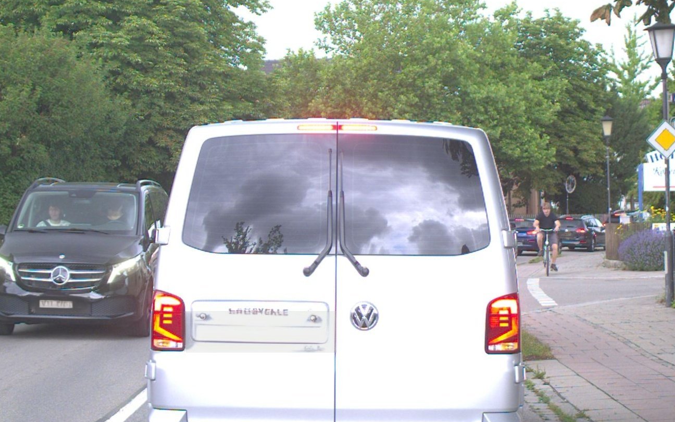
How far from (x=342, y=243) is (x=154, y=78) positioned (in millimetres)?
46225

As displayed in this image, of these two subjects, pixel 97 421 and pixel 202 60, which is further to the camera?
pixel 202 60

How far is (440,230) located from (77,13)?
158 ft

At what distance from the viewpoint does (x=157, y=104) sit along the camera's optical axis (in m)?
53.6

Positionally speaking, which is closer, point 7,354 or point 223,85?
point 7,354

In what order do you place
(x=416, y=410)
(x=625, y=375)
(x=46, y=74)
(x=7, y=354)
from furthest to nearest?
(x=46, y=74), (x=7, y=354), (x=625, y=375), (x=416, y=410)

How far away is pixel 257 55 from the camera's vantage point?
6022 centimetres

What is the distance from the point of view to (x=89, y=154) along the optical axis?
49.9 m

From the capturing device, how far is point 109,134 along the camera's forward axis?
1999 inches

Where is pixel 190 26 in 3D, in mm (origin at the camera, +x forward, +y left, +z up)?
(56053, 4620, 5729)

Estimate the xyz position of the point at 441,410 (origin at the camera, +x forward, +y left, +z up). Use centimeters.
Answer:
(829, -49, -92)

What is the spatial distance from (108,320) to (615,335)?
599 cm

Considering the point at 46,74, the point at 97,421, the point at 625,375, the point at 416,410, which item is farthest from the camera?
the point at 46,74

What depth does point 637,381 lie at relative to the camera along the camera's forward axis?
15817 mm

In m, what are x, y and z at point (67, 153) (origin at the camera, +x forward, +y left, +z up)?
(45.68, 6.90, 1.45)

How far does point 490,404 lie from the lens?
328 inches

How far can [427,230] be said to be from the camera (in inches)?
329

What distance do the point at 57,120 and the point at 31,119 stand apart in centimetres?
75

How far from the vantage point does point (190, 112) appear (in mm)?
55862

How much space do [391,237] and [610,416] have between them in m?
5.56

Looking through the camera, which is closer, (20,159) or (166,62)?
(20,159)

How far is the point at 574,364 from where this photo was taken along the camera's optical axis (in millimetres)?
17884

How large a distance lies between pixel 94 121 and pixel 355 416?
3892cm
